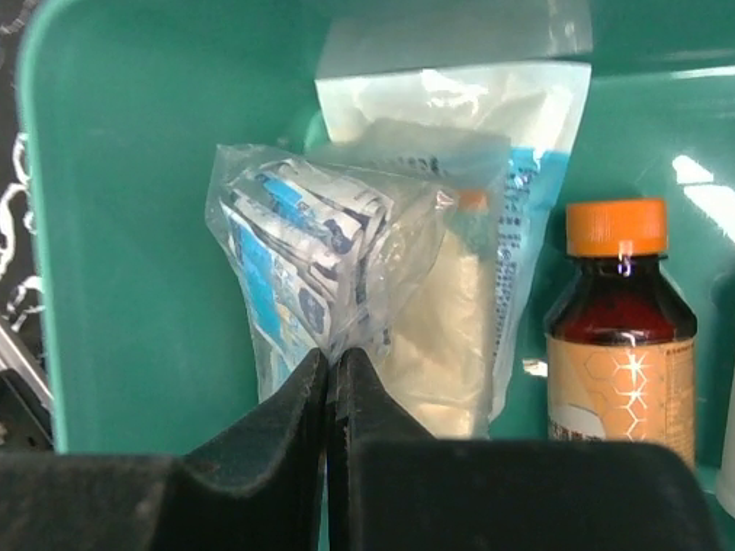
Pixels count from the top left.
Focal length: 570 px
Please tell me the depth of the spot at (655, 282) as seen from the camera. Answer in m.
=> Roughly 0.165 m.
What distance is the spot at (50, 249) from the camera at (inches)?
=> About 5.5 in.
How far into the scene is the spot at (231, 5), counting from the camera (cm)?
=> It's roughly 13.0 cm from the lens.
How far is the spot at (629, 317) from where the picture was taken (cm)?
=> 16.2 cm or so.
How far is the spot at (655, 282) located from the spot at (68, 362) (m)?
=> Best guess: 0.163 m.
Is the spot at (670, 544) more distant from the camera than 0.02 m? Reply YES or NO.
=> YES.
